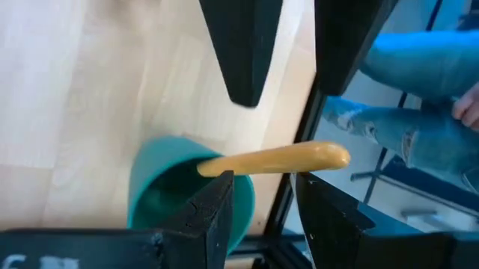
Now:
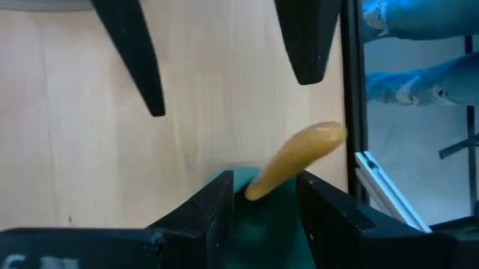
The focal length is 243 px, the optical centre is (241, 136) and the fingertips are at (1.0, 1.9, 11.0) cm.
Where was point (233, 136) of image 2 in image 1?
[197, 107]
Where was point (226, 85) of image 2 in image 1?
[207, 56]
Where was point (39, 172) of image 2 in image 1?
out of view
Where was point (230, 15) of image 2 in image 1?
out of view
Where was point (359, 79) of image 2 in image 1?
[322, 97]
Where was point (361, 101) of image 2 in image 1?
[315, 118]
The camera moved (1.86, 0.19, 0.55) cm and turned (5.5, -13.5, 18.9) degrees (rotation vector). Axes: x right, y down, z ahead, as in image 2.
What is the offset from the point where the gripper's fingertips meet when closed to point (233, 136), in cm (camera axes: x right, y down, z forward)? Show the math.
Same point in image 1: (197, 107)
Lens distortion: small
With the camera's turn undone = (197, 107) rotated by (-5.5, 13.5, -18.9) degrees = (251, 137)
Shift in x = 251 - 233 = 18 px
Pixels from centre = 251 - 241 = 10 px
Depth = (focal length · move right - pixels from centre · move ahead) / shift = (243 · 1.86 - 10 · 0.55) / 18 = (451.98 - 5.5) / 18 = 446.48 / 18 = 24.8 cm
Right of the camera = (x - centre x) · depth / focal length = (233 - 241) · 24.8 / 243 = -0.8 cm
Down from the camera = (y - centre y) · depth / focal length = (136 - 136) · 24.8 / 243 = 0.0 cm
Offset = (right, down, depth) - fingertips = (-0.8, 0.0, 24.8) - (1.0, 1.9, 11.0) = (-1.8, -1.9, 13.8) cm
Between the fingers? no
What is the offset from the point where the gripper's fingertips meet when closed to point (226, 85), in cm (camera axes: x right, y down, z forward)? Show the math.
Same point in image 1: (207, 56)
Lens distortion: small
With the camera's turn undone = (207, 56) rotated by (-5.5, 13.5, -18.9) degrees = (244, 87)
Shift in x = 244 - 226 = 18 px
Pixels from centre = 244 - 241 = 3 px
Depth = (focal length · move right - pixels from centre · move ahead) / shift = (243 · 1.86 - 3 · 0.55) / 18 = (451.98 - 1.65) / 18 = 450.33 / 18 = 25.0 cm
Right of the camera = (x - centre x) · depth / focal length = (226 - 241) · 25.0 / 243 = -1.5 cm
Down from the camera = (y - centre y) · depth / focal length = (85 - 136) · 25.0 / 243 = -5.2 cm
Offset = (right, down, depth) - fingertips = (-1.5, -5.2, 25.0) - (1.0, 1.9, 11.0) = (-2.5, -7.1, 14.0) cm
Between the fingers? no
